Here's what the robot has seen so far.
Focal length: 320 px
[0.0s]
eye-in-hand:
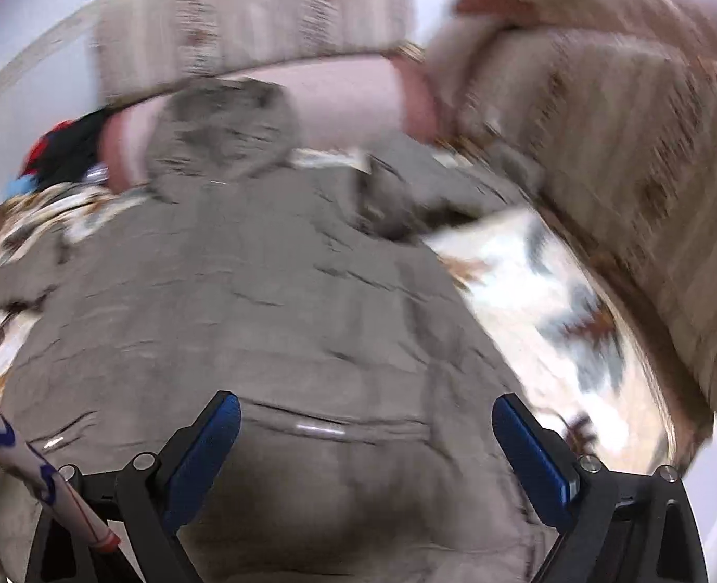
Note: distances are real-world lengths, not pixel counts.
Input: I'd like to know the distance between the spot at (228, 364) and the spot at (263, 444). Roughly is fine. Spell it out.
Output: three inches
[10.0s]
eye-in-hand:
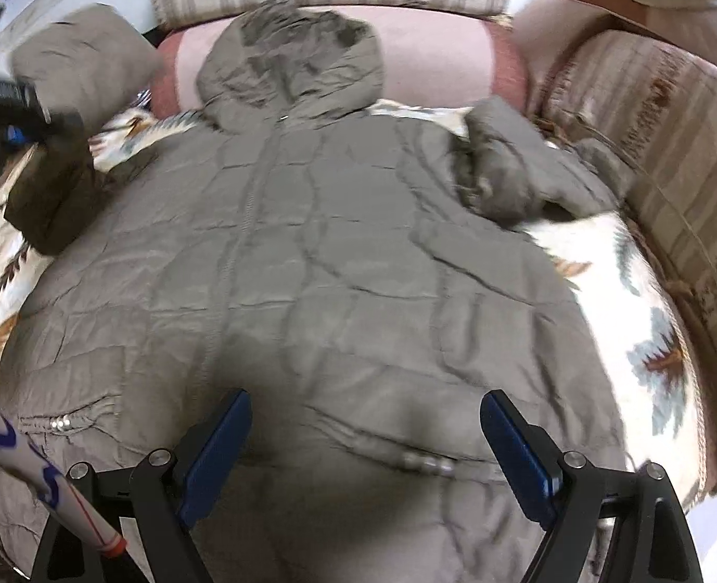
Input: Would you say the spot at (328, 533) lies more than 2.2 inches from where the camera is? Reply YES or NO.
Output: YES
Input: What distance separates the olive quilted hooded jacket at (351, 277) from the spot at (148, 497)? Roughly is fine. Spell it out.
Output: seven inches
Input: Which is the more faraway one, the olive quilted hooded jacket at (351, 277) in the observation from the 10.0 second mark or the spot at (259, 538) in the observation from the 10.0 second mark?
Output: the olive quilted hooded jacket at (351, 277) in the observation from the 10.0 second mark
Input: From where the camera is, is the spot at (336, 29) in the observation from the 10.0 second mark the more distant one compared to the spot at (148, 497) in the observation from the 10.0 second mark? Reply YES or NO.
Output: YES
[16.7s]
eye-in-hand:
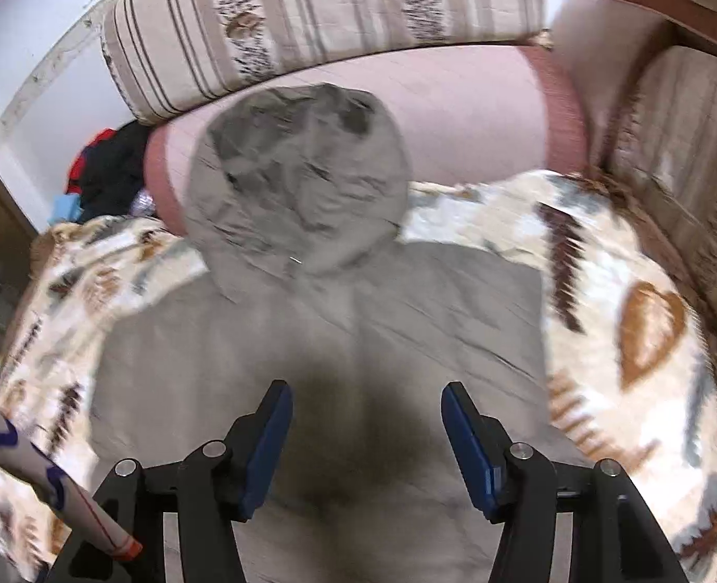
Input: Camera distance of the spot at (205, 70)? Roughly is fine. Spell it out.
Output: fifteen inches
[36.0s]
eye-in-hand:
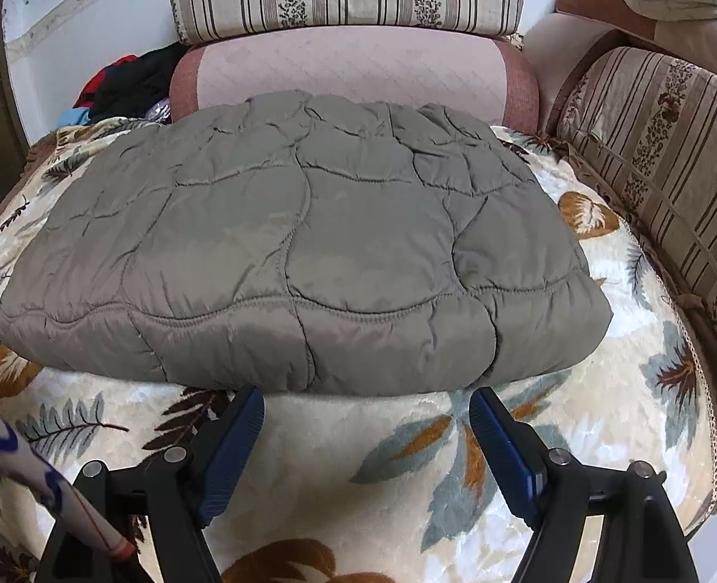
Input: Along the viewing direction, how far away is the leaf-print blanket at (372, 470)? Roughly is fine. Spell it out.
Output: seven inches
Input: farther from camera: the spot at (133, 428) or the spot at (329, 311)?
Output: the spot at (133, 428)
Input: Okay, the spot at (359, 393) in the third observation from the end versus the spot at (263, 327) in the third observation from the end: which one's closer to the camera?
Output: the spot at (359, 393) in the third observation from the end
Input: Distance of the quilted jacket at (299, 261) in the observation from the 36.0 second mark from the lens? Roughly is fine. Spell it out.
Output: six inches
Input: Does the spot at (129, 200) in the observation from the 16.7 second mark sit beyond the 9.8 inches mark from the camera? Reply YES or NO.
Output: YES
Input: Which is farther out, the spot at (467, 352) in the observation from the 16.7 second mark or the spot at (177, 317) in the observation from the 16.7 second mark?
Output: the spot at (177, 317) in the observation from the 16.7 second mark
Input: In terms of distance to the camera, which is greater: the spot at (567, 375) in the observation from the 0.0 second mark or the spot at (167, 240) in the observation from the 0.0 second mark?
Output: the spot at (167, 240) in the observation from the 0.0 second mark
